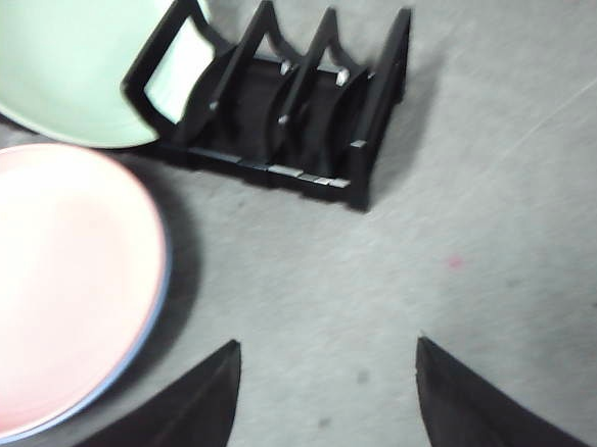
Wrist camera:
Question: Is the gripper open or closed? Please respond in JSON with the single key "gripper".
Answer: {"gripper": "open"}

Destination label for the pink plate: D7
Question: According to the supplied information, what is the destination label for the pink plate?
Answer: The destination label for the pink plate is D7.

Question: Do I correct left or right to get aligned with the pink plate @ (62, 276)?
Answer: Left

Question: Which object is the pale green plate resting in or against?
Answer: The black slotted rack

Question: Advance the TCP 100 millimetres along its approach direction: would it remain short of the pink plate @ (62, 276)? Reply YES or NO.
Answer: YES

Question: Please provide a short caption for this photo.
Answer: Plates and a black rack on a grey surface

